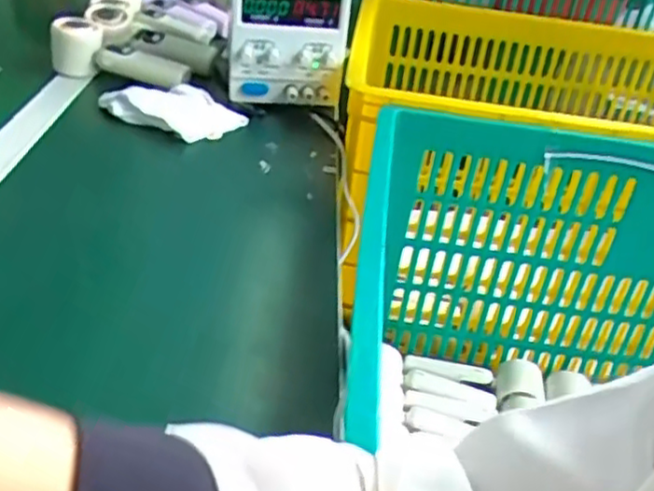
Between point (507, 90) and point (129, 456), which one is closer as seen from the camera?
point (129, 456)

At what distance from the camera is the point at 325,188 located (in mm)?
658

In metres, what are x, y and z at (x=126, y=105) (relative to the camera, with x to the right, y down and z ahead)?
(-0.213, -0.149, 0.721)

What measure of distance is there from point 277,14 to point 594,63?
55.1cm

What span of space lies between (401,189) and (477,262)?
12.0cm

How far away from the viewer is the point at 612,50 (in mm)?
1039

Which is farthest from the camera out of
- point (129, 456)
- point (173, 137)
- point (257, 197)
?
point (173, 137)

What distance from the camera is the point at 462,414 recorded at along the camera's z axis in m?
0.749

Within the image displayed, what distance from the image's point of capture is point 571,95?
3.602 ft

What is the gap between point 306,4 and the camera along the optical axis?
742 mm

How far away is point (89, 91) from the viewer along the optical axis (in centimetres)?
79.0

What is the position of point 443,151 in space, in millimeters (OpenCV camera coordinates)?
(117, -94, 683)

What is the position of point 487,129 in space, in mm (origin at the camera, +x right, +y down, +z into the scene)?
(160, -116, 677)

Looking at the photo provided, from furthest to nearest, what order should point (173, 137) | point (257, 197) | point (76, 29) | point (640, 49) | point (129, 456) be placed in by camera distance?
point (640, 49)
point (76, 29)
point (173, 137)
point (257, 197)
point (129, 456)

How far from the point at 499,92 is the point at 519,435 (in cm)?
101.2

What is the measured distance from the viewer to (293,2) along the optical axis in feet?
2.426

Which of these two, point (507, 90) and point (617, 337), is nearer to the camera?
point (617, 337)

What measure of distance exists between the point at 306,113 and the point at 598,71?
0.535 m

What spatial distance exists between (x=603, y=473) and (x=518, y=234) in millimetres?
567

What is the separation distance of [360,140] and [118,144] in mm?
249

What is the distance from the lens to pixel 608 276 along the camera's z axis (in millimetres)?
755

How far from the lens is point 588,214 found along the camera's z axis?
71.4cm

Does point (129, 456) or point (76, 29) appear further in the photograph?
point (76, 29)
